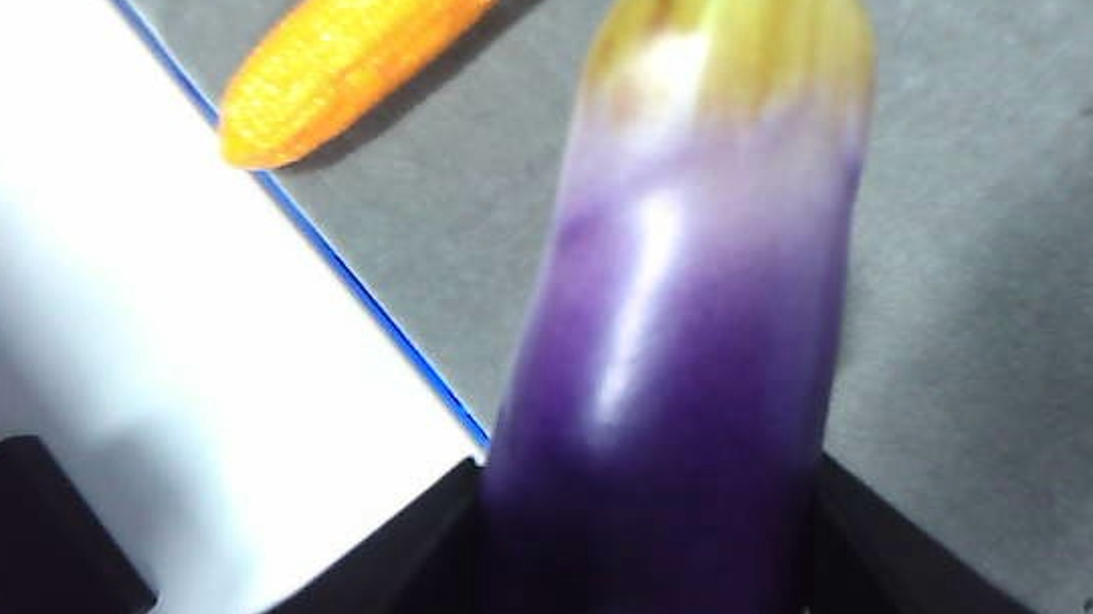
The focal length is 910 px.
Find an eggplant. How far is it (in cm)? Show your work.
Pixel: (681, 287)
Opposite edges: (546, 254), (845, 288)
Span in pixels = sqrt((845 - 546)^2 + (288 - 254)^2) = 301 px
Real span: about 3.4 cm
Depth = focal length * real span / span in pixels = 910 * 3.4 / 301 = 10.3 cm
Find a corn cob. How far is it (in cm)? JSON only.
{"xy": [368, 25], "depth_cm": 33.0}
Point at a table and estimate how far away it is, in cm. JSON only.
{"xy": [1023, 348], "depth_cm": 34.2}
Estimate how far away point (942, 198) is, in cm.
35.1
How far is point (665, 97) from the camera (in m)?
0.099
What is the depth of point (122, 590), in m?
0.342
